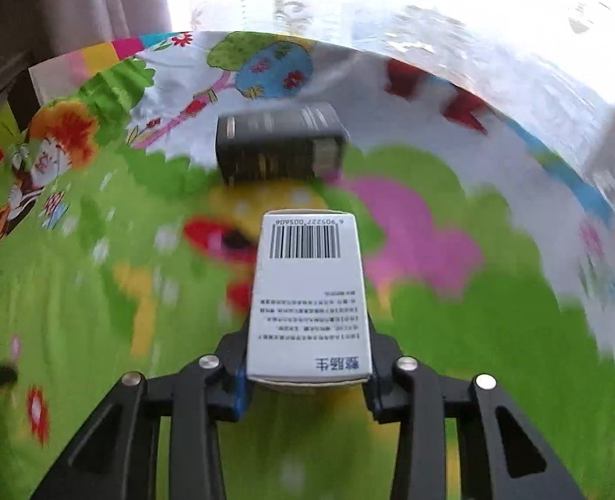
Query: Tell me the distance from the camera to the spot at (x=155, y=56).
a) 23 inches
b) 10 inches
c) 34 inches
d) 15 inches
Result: b) 10 inches
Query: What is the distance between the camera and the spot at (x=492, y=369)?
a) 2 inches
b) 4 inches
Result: b) 4 inches
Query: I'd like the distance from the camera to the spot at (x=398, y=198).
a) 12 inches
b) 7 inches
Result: b) 7 inches
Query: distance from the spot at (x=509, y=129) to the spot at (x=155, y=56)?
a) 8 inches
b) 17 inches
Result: b) 17 inches
